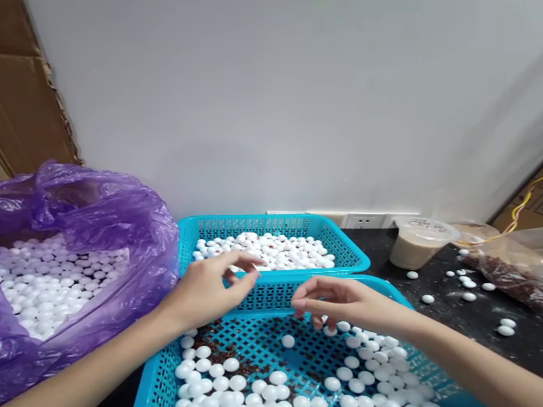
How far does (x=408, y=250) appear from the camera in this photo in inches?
18.68

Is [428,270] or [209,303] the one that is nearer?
[209,303]

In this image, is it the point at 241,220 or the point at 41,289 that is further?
the point at 241,220

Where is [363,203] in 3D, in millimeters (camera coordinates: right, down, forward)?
(198, 3, 619)

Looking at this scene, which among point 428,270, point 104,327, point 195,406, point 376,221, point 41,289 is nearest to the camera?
point 195,406

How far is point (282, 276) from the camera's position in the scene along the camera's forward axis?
36.9 centimetres

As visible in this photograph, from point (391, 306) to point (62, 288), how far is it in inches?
15.65

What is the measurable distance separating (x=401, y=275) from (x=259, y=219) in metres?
0.283

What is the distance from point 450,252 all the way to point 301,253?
1.072 feet

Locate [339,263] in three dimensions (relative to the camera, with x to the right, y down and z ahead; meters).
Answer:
(0.112, 0.131, 0.446)

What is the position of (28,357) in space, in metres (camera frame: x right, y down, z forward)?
(-0.197, 0.164, 0.186)

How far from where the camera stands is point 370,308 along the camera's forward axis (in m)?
0.249

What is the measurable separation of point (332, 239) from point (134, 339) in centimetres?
37.0

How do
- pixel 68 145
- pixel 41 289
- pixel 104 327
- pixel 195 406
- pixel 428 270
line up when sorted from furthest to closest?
1. pixel 428 270
2. pixel 68 145
3. pixel 41 289
4. pixel 104 327
5. pixel 195 406

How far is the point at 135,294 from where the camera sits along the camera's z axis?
0.788 ft

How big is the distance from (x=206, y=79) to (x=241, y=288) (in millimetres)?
487

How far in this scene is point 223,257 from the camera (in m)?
0.266

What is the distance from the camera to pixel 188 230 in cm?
46.6

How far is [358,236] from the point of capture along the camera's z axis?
606mm

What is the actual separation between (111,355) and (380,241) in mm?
544

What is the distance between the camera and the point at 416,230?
44.3 cm

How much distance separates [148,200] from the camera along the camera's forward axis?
326mm

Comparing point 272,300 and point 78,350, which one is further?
point 272,300
